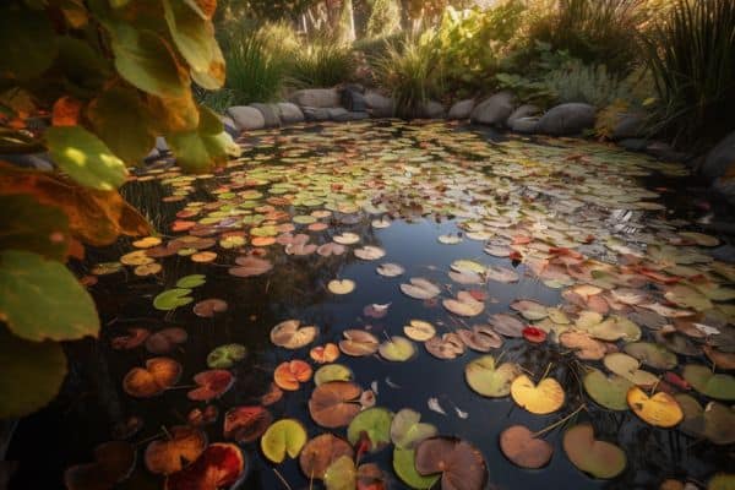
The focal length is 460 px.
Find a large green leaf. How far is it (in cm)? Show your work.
Pixel: (86, 158)
Endpoints: (47, 131), (121, 184)
Size in pixels = √((121 - 47)² + (184 - 131)²) = 91 px
True size ≈ 10.6 cm
Depth = focal length × true size / size in pixels = 460 × 10.6 / 91 = 53.6 cm
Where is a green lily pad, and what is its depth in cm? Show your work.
Pixel: (490, 376)
Endpoints: (464, 373), (517, 376)
Size in pixels = √((517 - 464)² + (376 - 373)²) = 53 px
True size ≈ 12.6 cm
Depth = focal length × true size / size in pixels = 460 × 12.6 / 53 = 109.4 cm
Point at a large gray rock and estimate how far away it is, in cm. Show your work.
Pixel: (567, 119)
Endpoints: (538, 126), (595, 113)
Size in pixels = √((595 - 538)² + (126 - 113)²) = 58 px
True size ≈ 52.1 cm
Depth = focal length × true size / size in pixels = 460 × 52.1 / 58 = 413.2 cm
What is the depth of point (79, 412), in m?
1.001
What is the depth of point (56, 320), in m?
0.495
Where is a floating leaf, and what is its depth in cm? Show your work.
Pixel: (593, 452)
Endpoints: (565, 434), (621, 472)
Size in pixels = √((621 - 565)² + (472 - 434)²) = 68 px
True size ≈ 13.6 cm
Depth = focal length × true size / size in pixels = 460 × 13.6 / 68 = 92.0 cm
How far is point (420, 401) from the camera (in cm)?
103.8
